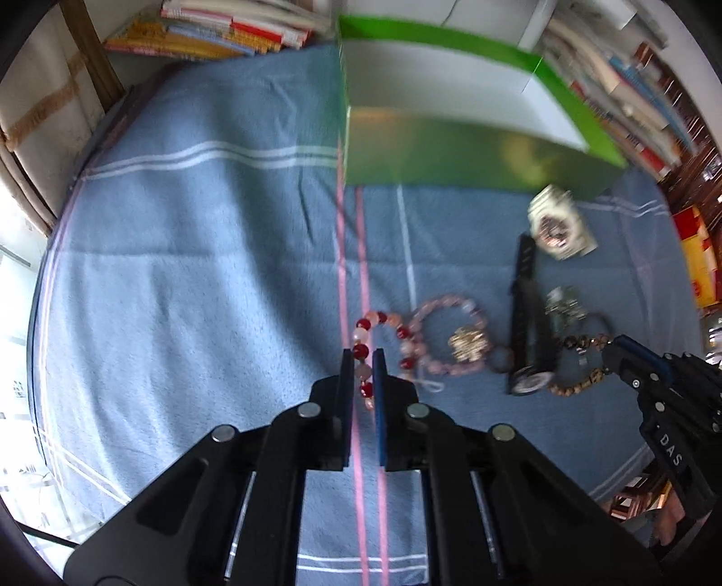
How much distance lies between pixel (497, 66) and pixel (442, 76), point to point? In inches, please. Answer: 3.2 inches
what's the real distance pixel (202, 339) to pixel (145, 264)
In inches, please. Answer: 3.3 inches
Where along the depth axis is pixel (299, 450), counting from the camera? In inches, please. Answer: 2.4 inches
How far does pixel (315, 261) lie from the point of view of this shot? In inches, please. Answer: 7.0 inches
what's the gap in depth from pixel (193, 340) to pixel (442, 76)
In inches, please. Answer: 4.1 inches
Say the depth of pixel (202, 339). In inches, please. Answer: 6.2 inches
